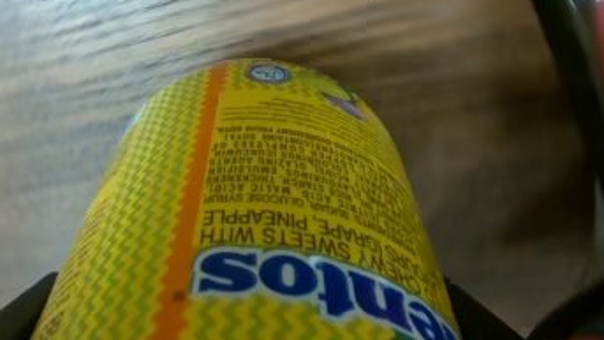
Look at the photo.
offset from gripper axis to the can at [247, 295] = 0.0 in to the right; 1.1 in up.
